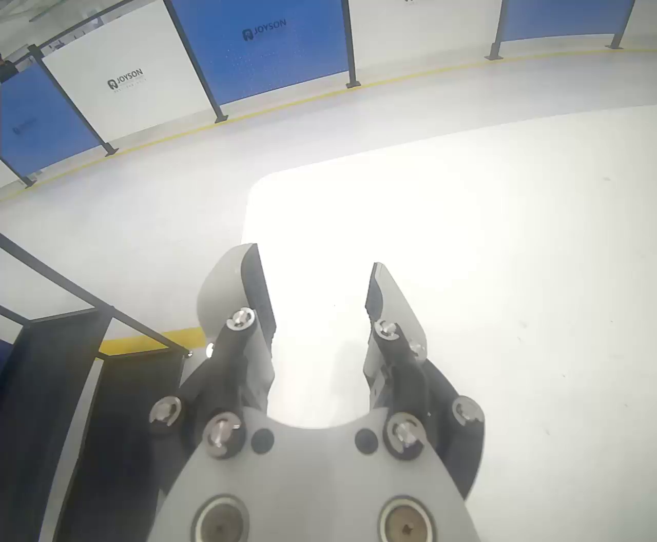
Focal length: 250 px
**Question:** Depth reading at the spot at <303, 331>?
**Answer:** 0.9 feet

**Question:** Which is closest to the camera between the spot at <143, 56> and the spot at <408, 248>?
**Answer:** the spot at <408, 248>

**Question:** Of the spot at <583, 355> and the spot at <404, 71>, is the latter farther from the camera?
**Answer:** yes

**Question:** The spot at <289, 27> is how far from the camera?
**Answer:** 7.1 feet

